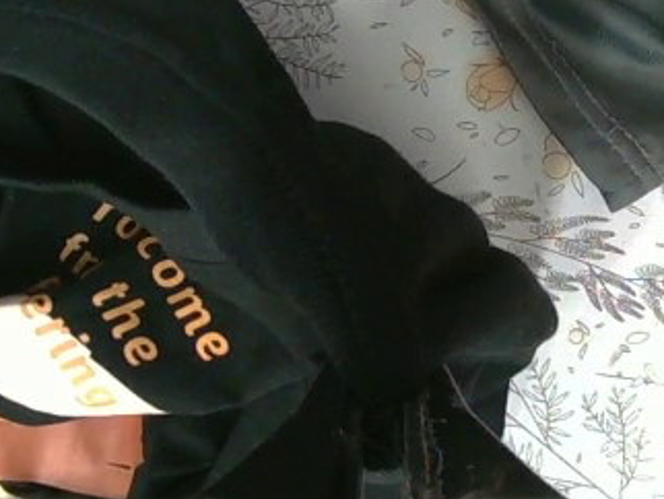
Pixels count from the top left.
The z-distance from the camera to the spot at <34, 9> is 185 mm.
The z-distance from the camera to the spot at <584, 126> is 280 mm.
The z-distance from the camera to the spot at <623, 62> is 272 mm.
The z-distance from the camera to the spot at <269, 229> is 138 mm.
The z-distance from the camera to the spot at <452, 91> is 297 mm.
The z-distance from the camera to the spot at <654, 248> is 298 mm.
